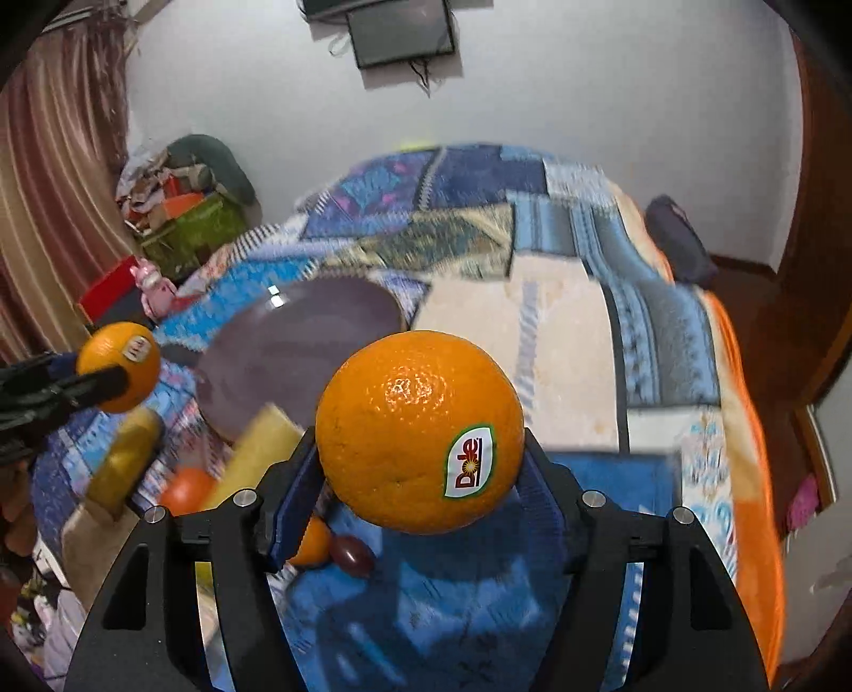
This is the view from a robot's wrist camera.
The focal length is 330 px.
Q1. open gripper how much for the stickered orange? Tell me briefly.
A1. Close to 6.4 centimetres.

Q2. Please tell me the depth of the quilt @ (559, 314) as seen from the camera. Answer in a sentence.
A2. It's 23.4 centimetres away.

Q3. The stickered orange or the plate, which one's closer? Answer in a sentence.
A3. I'd say the stickered orange.

